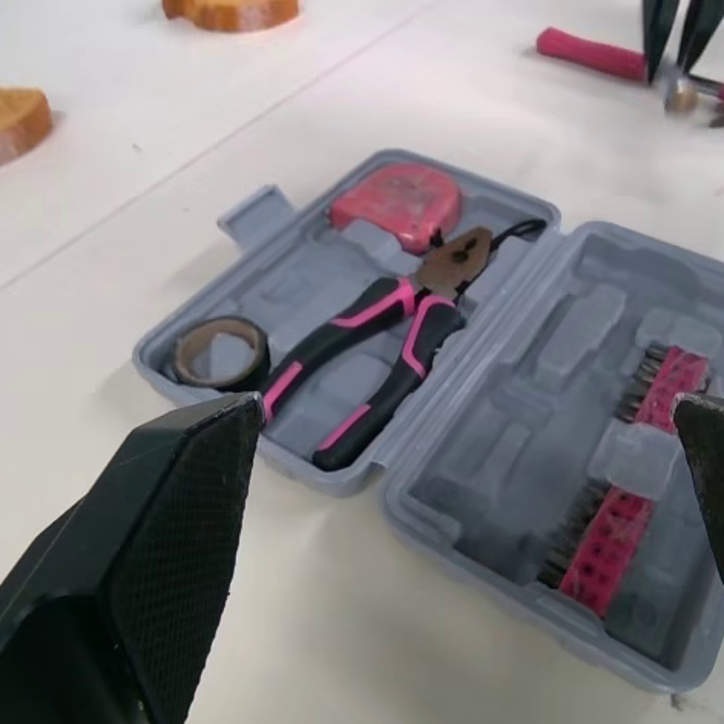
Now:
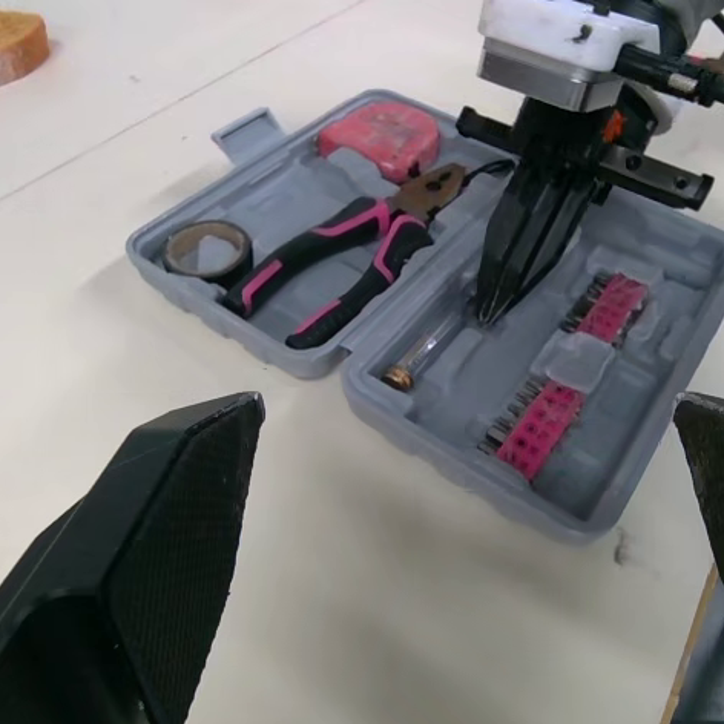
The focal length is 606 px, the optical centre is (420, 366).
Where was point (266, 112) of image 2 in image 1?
[273, 189]
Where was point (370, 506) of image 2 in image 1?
[421, 657]
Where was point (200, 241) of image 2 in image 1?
[211, 341]
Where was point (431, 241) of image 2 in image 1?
[463, 324]
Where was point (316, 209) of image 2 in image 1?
[334, 295]
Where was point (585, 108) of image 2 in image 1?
moved
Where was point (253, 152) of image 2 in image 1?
[263, 235]
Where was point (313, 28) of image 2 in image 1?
[317, 83]
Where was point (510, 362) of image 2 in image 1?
[563, 464]
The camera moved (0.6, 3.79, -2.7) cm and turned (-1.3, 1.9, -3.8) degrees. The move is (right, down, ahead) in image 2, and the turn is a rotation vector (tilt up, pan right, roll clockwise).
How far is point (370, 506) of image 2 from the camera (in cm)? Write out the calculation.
Match in image 1: (421, 657)
Lens distortion: small
With the camera's turn undone = (421, 657) rotated by (1.3, -1.9, 3.8) degrees = (382, 639)
Shift in y = 639 - 506 = 133 px
Pixels from centre = 639 - 366 = 273 px
Depth = (focal length * move down - pixels from centre * move ahead) / shift = (606 * 3.79 - 273 * (-2.7)) / 133 = (2296.74 - (-737.1)) / 133 = 3033.84 / 133 = 22.8 cm
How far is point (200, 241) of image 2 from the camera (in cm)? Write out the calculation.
Match in image 1: (211, 341)
Lens distortion: small
With the camera's turn undone = (211, 341) rotated by (1.3, -1.9, 3.8) degrees = (191, 312)
Shift in y = 312 - 241 = 71 px
Pixels from centre = 312 - 366 = -54 px
Depth = (focal length * move down - pixels from centre * move ahead) / shift = (606 * 3.79 - (-54) * (-2.7)) / 71 = (2296.74 - 145.8) / 71 = 2150.94 / 71 = 30.3 cm
